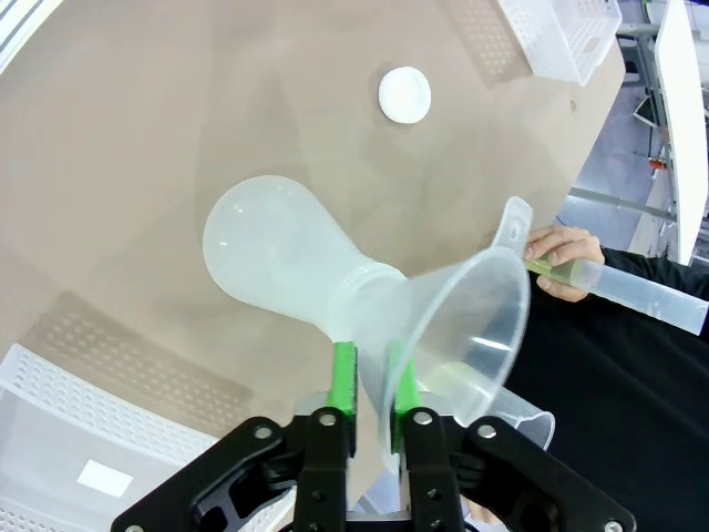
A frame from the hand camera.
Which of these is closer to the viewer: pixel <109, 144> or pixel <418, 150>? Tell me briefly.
Pixel <109, 144> is closer to the camera.
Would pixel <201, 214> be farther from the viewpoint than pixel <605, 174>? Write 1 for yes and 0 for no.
0
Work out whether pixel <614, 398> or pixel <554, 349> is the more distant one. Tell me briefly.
Pixel <554, 349> is further away.
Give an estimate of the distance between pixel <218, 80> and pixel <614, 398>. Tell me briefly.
Estimated: 54.5 centimeters.
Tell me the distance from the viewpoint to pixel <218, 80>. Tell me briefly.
Looks like 26.5 centimeters.
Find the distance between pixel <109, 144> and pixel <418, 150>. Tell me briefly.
They're about 28.0 centimeters apart.
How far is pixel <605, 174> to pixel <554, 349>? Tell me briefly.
That's roughly 252.4 centimeters.
